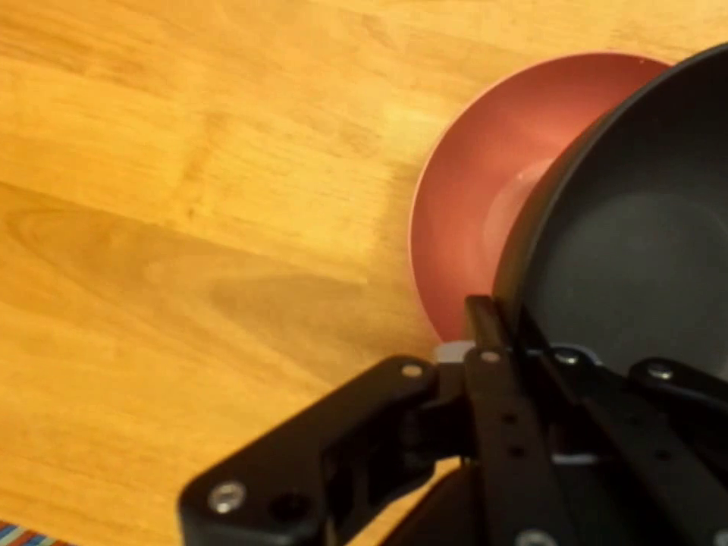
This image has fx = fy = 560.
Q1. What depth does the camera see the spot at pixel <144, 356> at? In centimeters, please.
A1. 36.5 cm.

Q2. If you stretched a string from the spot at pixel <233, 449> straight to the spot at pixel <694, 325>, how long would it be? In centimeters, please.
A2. 27.7 cm.

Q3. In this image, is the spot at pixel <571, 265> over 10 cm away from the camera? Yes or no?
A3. Yes.

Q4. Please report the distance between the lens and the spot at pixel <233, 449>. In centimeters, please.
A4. 36.0 cm.

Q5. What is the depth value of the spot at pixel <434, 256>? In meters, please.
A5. 0.289 m.

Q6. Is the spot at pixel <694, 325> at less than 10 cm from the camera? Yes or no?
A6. No.

